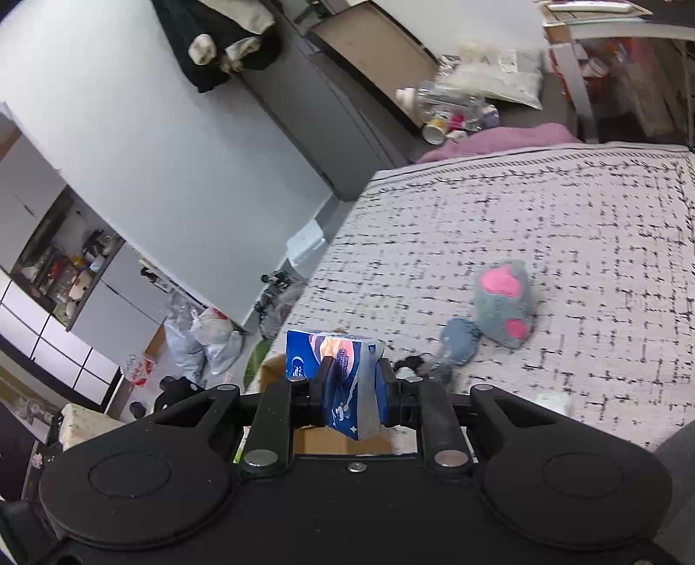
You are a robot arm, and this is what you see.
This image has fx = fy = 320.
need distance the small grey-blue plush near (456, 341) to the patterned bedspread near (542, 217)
22.6 cm.

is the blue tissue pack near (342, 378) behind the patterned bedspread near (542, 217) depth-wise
No.

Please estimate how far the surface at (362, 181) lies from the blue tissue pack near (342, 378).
157.8 cm.

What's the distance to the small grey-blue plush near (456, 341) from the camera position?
37.1 cm.

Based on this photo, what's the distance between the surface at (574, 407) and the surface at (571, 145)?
44.3 cm.

